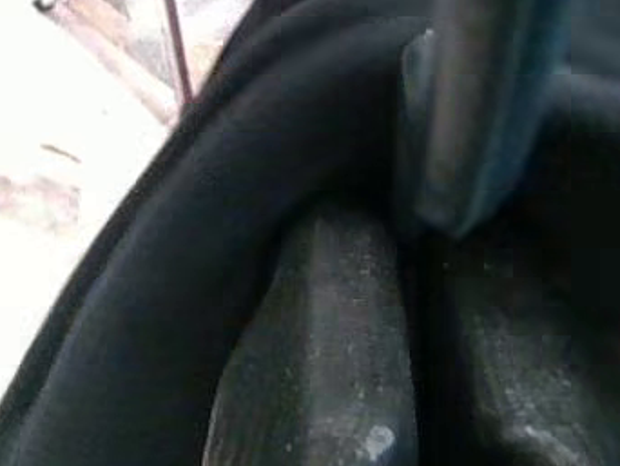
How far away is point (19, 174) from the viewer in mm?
1060

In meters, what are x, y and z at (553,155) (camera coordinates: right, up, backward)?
(0.023, 0.007, -0.068)

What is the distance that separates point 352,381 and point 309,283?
0.039 feet

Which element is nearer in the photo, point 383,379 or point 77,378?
point 383,379

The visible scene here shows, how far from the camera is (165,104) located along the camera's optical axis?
4.108 ft

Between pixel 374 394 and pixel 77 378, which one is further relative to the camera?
pixel 77 378

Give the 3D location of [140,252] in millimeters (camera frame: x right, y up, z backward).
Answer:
(-19, -2, -85)

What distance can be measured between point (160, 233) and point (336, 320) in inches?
1.17

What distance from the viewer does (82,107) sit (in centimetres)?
118.3

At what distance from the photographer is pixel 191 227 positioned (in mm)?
81

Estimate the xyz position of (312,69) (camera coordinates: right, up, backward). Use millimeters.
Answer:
(0, 18, -80)

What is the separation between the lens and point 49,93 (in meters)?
1.177

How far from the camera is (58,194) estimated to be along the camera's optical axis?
3.491 feet

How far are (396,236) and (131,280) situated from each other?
0.103 ft

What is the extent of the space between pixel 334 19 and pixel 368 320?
43 millimetres

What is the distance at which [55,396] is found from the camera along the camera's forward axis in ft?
0.306

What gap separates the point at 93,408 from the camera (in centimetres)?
9.0

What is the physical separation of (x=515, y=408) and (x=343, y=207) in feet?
0.093

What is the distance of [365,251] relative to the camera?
6.9 cm

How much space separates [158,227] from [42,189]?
1.042 meters
